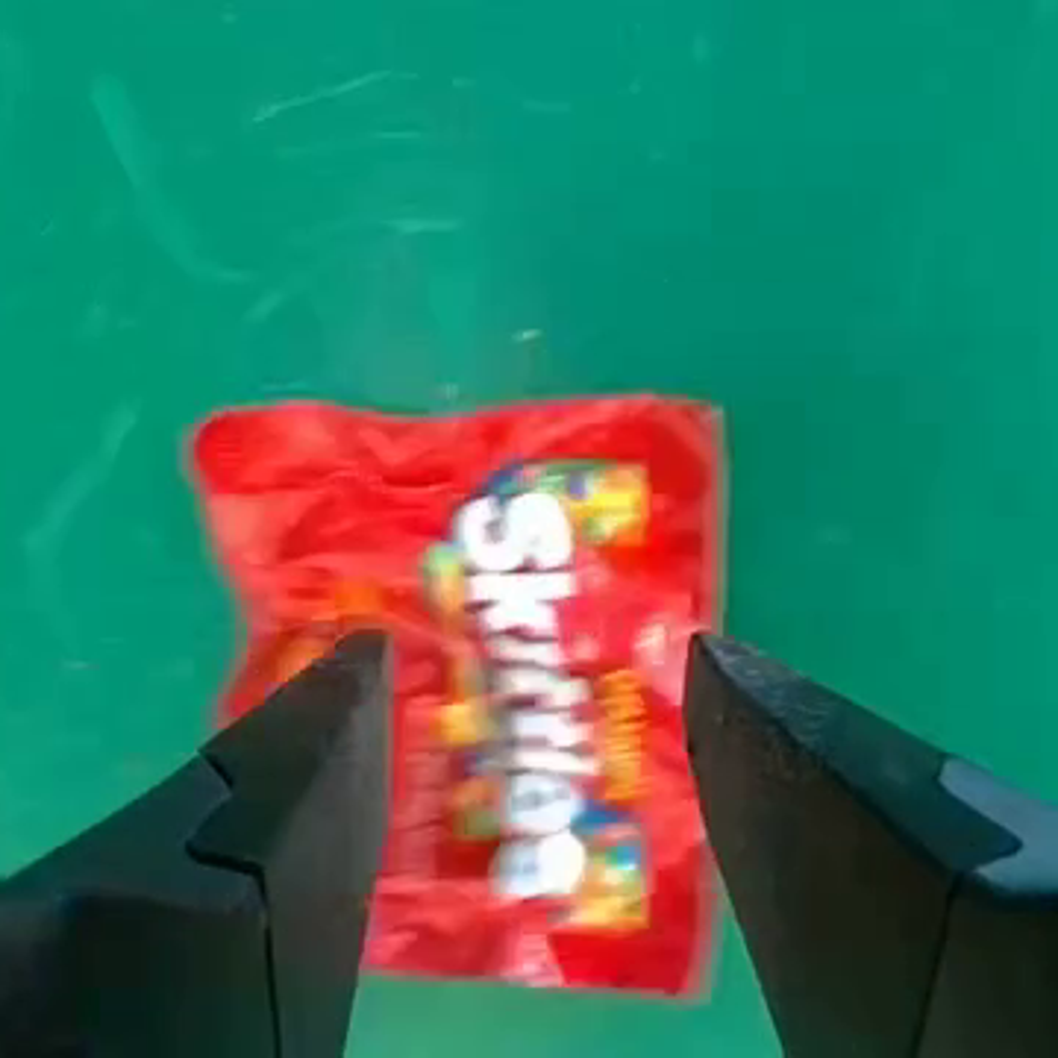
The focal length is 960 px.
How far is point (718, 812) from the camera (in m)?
0.095
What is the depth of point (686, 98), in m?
0.136
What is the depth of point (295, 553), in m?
0.137
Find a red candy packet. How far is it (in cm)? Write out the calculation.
Position in the image: (506, 533)
Edge pixels: (456, 418), (456, 974)
Size in the image = 974 - 418 = 556 px
True size: about 7.8 cm
Depth = focal length * true size / size in the image = 960 * 7.8 / 556 = 13.5 cm
